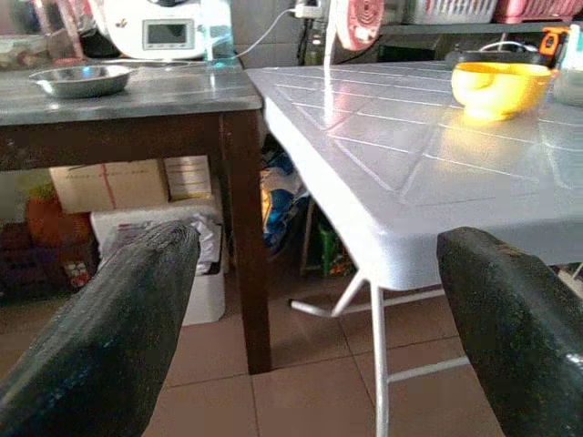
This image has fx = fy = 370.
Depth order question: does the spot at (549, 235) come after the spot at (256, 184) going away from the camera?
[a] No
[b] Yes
[a]

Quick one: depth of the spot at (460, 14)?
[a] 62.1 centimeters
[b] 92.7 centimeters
[b]

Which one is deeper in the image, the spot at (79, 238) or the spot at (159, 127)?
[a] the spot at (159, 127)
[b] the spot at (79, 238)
[b]

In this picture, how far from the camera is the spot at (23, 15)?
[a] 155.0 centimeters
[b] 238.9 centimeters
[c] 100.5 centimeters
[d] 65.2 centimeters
[c]

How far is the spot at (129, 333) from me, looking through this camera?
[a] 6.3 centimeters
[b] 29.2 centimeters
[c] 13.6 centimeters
[a]

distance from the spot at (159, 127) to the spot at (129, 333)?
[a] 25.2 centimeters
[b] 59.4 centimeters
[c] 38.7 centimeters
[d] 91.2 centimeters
[b]

